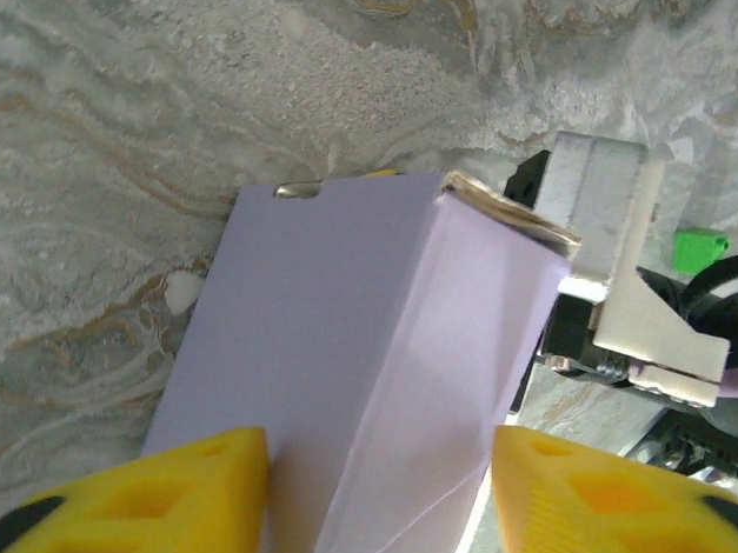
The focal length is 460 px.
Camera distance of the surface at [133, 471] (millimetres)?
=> about 71 mm
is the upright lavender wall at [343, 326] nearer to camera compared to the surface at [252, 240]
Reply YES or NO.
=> YES
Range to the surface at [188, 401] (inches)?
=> about 6.4 in
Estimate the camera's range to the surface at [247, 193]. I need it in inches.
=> about 7.6 in
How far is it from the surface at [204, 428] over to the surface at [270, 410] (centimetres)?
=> about 4.7 cm
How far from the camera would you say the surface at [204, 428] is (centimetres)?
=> about 14.1 cm
